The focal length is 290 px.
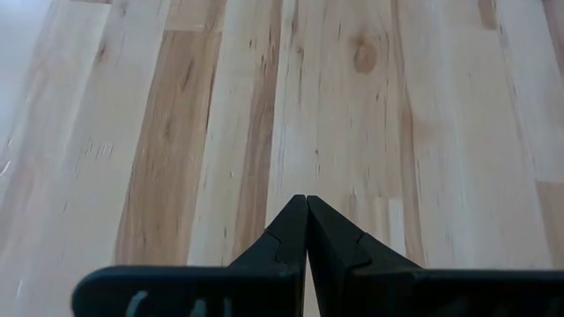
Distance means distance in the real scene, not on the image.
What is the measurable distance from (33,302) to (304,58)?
22.3cm

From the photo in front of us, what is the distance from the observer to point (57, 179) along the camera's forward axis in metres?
0.18

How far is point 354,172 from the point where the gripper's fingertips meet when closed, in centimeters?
8.5

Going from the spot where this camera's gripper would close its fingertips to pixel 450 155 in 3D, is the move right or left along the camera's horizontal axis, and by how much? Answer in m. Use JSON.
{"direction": "right", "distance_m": 0.103}

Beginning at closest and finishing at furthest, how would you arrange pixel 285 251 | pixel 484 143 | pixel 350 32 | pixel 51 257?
pixel 285 251 → pixel 51 257 → pixel 484 143 → pixel 350 32

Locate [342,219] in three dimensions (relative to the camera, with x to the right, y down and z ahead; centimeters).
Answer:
(1.7, 1.7, 8.4)

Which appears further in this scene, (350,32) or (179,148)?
(350,32)

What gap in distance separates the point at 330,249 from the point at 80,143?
185 millimetres

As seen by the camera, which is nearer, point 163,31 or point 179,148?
point 179,148

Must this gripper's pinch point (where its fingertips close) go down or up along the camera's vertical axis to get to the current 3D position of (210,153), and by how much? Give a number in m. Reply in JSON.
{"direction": "up", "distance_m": 0.024}

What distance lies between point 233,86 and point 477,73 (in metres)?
0.18

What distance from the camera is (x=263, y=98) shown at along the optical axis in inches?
7.83

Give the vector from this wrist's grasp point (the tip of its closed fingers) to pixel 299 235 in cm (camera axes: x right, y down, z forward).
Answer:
(-0.6, 0.0, -3.7)

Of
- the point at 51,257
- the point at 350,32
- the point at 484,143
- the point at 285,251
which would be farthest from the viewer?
the point at 350,32

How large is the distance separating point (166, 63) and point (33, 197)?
0.389 feet

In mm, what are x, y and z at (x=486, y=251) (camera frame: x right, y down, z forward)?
(125, 55, 175)

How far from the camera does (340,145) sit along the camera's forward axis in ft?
0.63

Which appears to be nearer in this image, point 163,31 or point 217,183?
point 217,183

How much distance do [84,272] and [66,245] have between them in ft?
0.07

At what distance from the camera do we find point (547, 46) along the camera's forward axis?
22.4 cm

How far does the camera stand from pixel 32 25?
0.682ft

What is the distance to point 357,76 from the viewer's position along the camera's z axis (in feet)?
0.68

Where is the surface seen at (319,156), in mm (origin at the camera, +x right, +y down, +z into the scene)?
(23, -4, 188)

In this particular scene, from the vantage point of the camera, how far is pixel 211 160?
0.603 ft

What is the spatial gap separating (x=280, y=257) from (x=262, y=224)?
0.377ft

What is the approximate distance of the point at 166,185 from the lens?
0.583ft

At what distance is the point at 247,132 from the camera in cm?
19.1
